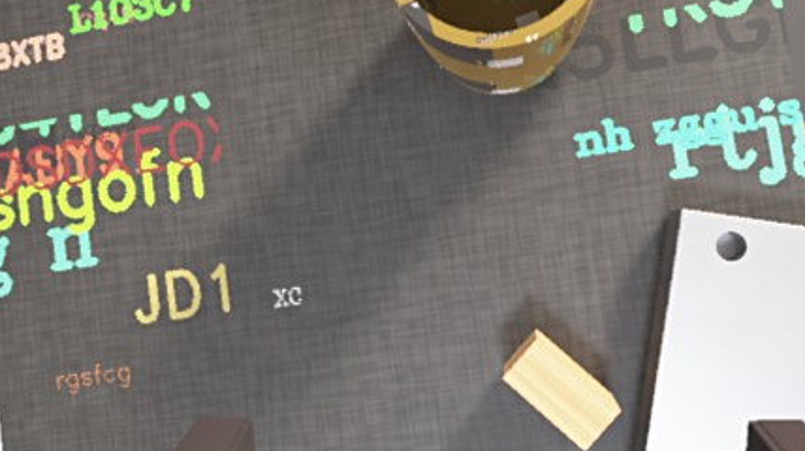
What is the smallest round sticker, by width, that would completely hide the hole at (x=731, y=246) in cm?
1.2 cm
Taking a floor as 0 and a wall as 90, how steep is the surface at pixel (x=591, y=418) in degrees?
0°
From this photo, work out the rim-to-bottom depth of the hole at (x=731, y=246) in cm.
1.4 cm
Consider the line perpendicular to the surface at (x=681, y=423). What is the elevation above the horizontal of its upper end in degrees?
90°
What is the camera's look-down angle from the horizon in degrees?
81°
